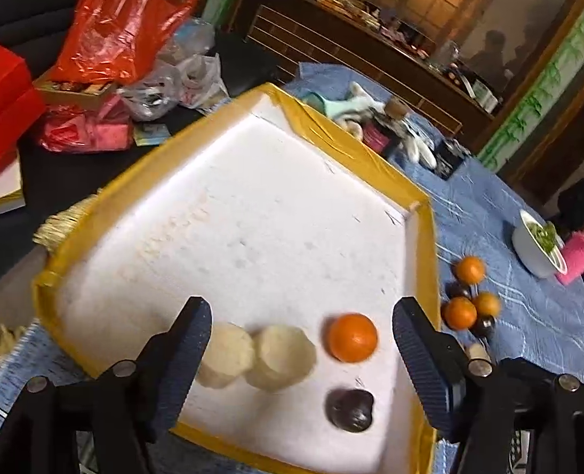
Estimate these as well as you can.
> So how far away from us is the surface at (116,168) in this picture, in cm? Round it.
64 cm
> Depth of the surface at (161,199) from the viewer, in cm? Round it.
22 cm
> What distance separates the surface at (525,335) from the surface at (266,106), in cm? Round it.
44 cm
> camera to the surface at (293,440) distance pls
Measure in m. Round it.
0.16 m
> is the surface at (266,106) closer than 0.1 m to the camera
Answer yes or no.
no
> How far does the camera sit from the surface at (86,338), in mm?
140 mm
